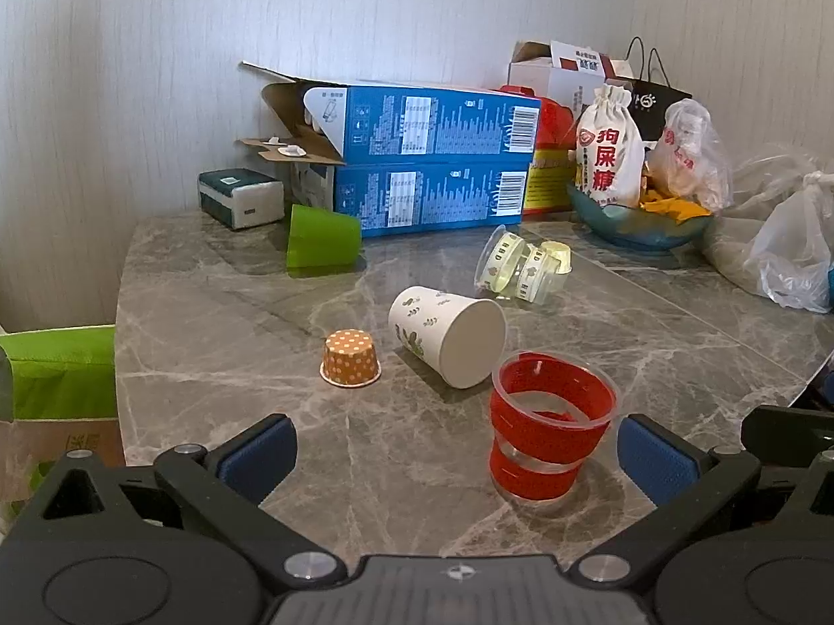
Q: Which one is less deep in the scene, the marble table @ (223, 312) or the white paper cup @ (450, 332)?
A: I'd say the white paper cup.
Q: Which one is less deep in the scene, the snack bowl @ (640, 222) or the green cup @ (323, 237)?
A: I'd say the green cup.
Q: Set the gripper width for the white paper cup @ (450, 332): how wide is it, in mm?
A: It measures about 62 millimeters.
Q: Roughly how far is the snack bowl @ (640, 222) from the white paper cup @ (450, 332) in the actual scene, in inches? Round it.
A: Roughly 17 inches in a straight line.
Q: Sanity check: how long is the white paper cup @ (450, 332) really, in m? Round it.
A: close to 0.09 meters
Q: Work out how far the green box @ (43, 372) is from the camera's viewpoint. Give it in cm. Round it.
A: Around 35 centimeters.
